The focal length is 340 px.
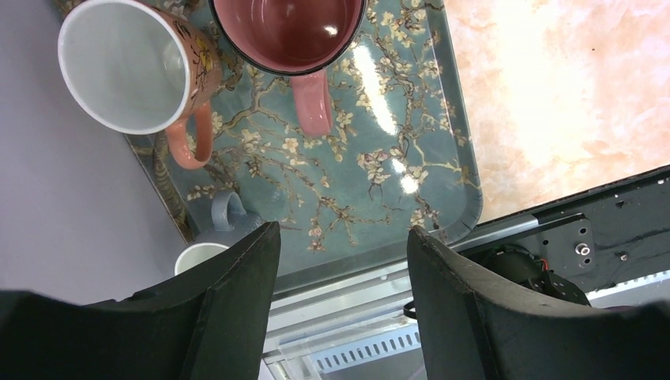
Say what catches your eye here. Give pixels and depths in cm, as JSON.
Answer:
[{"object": "orange mug", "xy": [130, 66], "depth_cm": 24.9}, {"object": "floral tray", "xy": [394, 157], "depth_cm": 33.8}, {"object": "pink mug", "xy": [288, 32], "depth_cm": 29.4}, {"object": "grey mug", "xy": [215, 233], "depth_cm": 28.7}]

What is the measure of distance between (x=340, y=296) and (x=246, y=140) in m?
0.207

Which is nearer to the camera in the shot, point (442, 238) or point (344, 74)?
point (344, 74)

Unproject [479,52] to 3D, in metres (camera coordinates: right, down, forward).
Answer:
(0.126, -0.125, 0.308)

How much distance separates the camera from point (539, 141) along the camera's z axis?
33.8 cm

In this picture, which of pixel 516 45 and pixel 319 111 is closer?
pixel 319 111

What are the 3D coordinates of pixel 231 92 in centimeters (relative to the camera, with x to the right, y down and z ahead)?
(-10.0, -9.0, 31.4)

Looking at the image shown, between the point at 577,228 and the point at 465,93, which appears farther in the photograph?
the point at 577,228

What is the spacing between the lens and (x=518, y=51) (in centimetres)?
30.8

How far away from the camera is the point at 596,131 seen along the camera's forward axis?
0.334 metres

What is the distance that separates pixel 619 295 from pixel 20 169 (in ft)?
1.914

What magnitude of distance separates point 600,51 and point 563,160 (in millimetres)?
103

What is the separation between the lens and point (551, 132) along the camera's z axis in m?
0.334

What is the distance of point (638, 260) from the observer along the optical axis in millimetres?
379

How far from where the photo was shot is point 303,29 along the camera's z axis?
11.58 inches

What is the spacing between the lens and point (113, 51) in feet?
0.755

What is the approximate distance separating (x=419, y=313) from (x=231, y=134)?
26.2cm

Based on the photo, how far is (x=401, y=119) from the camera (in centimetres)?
32.4
